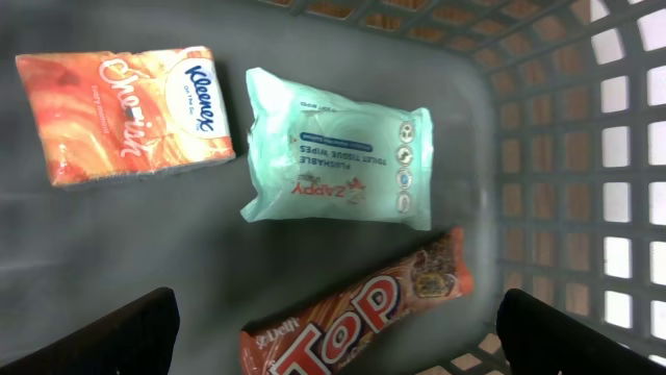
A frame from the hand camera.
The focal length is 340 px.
How should I move, left or right, to get my gripper in line with the red snack pack at (308, 344)?
That's left.
In the camera's picture, would you move the gripper up or down to point at the red snack pack at (308, 344)?
Looks like down.
Is the red snack pack at (308, 344) beyond where the jaws end up after a 0.027m advance along their pointing direction? Write 1 for yes and 0 for no.
1
What is the green packet's position relative to the fingertips, in the tool frame?
Approximately 0.004m to the right, 0.001m up and 0.116m forward.
